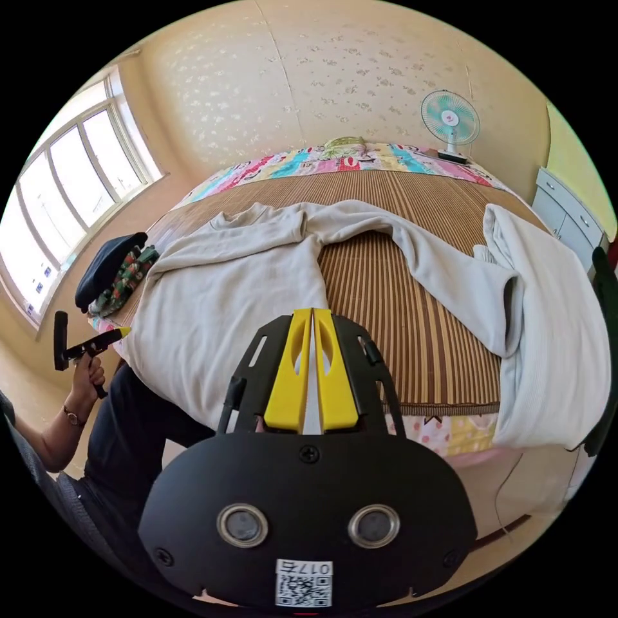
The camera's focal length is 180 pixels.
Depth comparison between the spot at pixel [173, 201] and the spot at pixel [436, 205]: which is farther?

the spot at pixel [173, 201]

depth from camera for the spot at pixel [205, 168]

around 128.7 cm

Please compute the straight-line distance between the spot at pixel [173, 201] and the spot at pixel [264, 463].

around 212.7 cm

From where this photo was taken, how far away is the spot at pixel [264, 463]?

around 4.1 cm

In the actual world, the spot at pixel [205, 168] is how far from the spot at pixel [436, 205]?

around 206.6 cm

